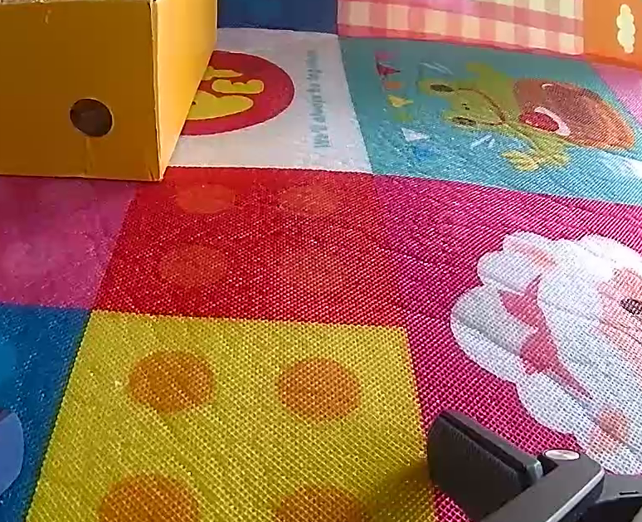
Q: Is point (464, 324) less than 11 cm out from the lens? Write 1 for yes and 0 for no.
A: 0
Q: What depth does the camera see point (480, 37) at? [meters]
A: Depth: 0.448 m.
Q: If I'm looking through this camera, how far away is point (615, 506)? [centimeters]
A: I'd say 8.6 cm.
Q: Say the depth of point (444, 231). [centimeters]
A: Its depth is about 24.0 cm.
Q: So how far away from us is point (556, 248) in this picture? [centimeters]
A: Around 24.5 cm.
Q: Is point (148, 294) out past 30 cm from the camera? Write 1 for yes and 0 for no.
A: 0
